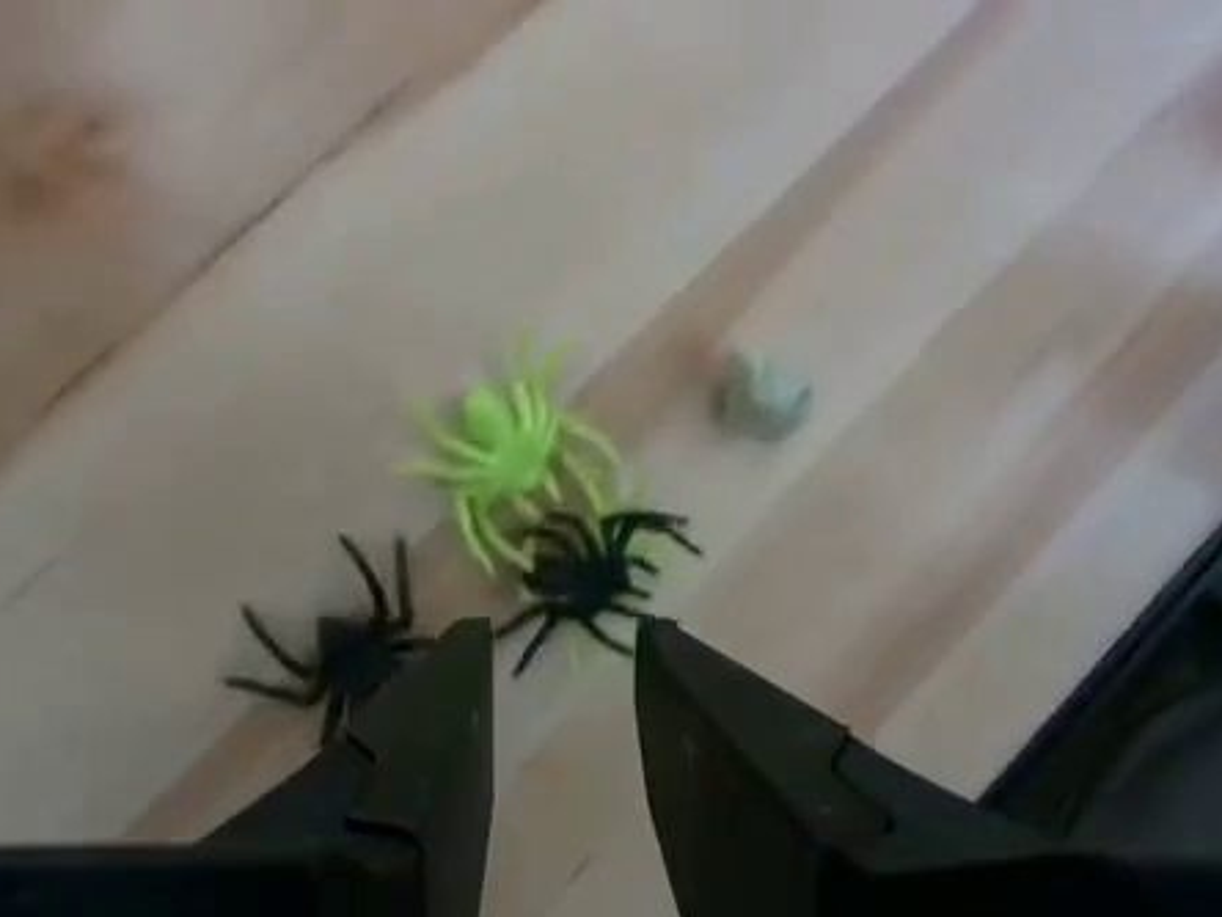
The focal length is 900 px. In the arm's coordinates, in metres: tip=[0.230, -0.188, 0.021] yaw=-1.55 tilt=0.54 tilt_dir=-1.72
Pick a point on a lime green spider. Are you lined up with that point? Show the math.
Lime green spider: at (513, 439)
Where the gripper would land: (471, 576)
Gap right in the image ≈ 0.006 m
Gap up in the image ≈ 0.020 m
Image right, in the arm's axes = (cos(yaw), sin(yaw)) = (cos(-1.55), sin(-1.55)) = (0.021, -1.000)
Image up, in the arm's axes = (-sin(yaw), cos(yaw)) = (1.000, 0.021)
Move = gap right · image right + gap up · image up = 0.006 · (0.021, -1.000) + 0.020 · (1.000, 0.021) = (0.020, -0.006) m
Target = tip + move = (0.230, -0.188) + (0.020, -0.006) = (0.250, -0.194) m
Length of the move = √(0.020² + (-0.006)²) = 0.021 m
Lined up (within 0.02 m)? 0.021 ≥ 0.02, so no
